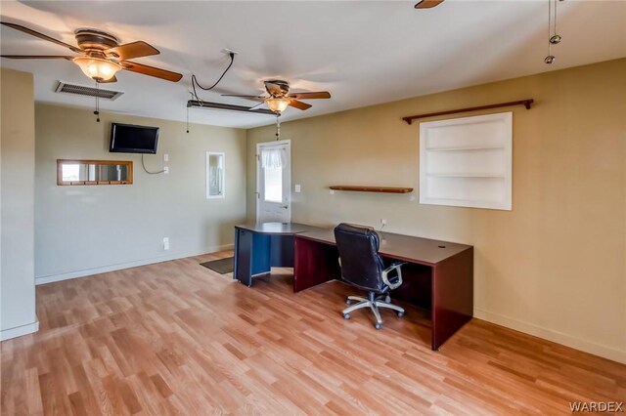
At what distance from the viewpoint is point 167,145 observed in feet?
17.5

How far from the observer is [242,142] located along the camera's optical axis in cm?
633

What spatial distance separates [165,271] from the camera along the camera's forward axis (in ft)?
15.8

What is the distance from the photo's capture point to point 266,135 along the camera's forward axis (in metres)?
5.84

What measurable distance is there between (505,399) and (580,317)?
122 centimetres

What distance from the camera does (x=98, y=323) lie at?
3164mm

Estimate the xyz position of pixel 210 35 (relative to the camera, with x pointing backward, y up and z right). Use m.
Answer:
(-2.18, 1.17, -0.69)

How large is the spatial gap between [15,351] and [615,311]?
16.1 feet

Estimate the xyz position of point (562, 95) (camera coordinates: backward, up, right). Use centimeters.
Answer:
(-276, 97, 215)

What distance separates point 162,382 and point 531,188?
3.44 metres

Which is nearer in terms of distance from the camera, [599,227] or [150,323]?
[599,227]

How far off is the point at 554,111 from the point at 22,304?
5077 millimetres

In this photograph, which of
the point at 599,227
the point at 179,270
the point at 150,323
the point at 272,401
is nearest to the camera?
the point at 272,401

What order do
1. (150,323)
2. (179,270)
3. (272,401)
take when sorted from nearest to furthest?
(272,401) → (150,323) → (179,270)

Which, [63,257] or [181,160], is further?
[181,160]

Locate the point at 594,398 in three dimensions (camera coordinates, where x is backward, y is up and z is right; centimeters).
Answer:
(-212, -126, 186)

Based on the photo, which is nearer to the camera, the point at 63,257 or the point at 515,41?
the point at 515,41

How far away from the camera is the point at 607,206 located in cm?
257

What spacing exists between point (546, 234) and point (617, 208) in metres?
0.52

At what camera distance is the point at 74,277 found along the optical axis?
4523 millimetres

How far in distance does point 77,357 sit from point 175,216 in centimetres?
316

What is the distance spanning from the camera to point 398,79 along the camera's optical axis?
309cm

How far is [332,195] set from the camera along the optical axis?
4.71 metres
